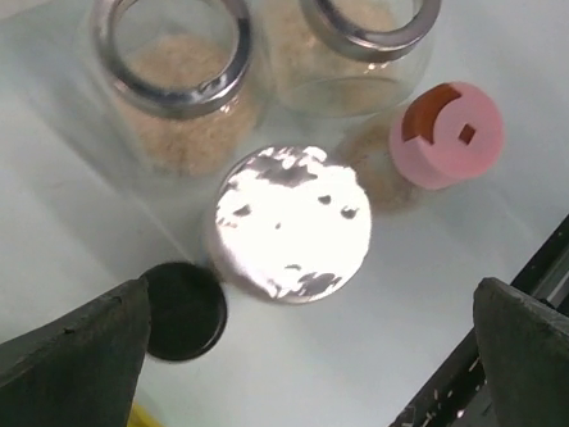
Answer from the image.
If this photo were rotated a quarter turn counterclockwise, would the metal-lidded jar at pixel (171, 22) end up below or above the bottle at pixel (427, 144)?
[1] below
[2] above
1
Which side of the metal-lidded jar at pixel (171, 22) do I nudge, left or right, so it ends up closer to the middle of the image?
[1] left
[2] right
1
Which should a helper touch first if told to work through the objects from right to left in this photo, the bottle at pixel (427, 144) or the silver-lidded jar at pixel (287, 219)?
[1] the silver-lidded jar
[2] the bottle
2
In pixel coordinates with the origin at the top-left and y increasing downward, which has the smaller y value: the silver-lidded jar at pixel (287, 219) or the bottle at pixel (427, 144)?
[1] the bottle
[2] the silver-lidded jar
1
